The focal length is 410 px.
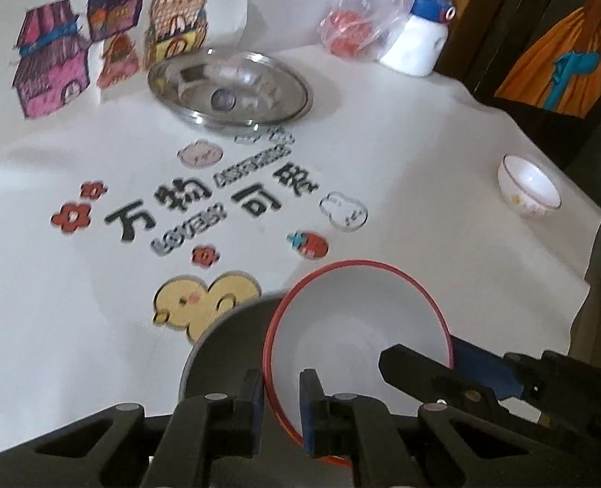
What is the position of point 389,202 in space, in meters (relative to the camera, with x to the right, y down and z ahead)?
(0.083, -0.039, 0.373)

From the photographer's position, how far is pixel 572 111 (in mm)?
1095

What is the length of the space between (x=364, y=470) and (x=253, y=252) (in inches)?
9.29

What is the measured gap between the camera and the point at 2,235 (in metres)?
0.242

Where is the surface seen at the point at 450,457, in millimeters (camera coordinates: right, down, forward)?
(30, 41, 68)

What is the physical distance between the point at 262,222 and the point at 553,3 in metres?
0.916

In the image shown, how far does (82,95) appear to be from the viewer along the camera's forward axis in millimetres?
346

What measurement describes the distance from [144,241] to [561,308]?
38.7cm

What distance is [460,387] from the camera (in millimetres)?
144

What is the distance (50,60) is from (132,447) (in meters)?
0.354

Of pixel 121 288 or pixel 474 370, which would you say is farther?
pixel 121 288

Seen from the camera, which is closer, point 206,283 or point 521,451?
point 521,451

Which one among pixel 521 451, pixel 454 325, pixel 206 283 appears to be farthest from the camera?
pixel 454 325

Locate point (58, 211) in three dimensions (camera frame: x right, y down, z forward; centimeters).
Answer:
(-18.1, -2.8, 26.9)

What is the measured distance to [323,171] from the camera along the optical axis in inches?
14.78

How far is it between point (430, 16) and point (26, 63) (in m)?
0.516

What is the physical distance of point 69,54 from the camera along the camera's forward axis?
0.303m

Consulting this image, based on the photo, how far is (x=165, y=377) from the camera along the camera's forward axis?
0.720 ft

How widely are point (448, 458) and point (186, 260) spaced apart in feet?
0.769

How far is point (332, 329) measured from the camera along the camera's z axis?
0.175 meters

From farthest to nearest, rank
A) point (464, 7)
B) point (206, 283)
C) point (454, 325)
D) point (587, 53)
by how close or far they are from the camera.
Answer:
1. point (587, 53)
2. point (464, 7)
3. point (454, 325)
4. point (206, 283)

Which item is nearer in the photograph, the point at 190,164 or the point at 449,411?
the point at 449,411

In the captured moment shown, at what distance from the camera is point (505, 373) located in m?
0.160
